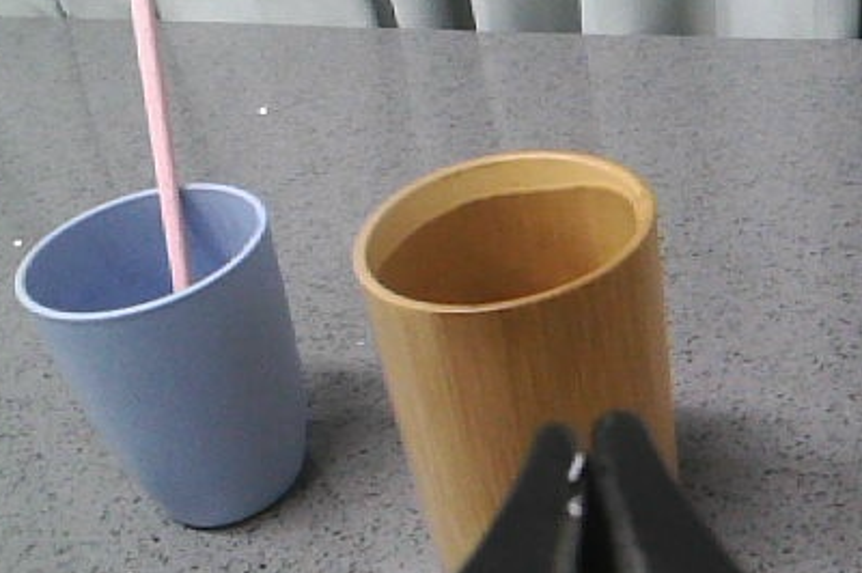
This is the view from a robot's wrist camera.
Before I go further, how long is the cup located at (184, 375) in centimeters?
Roughly 11.9 cm.
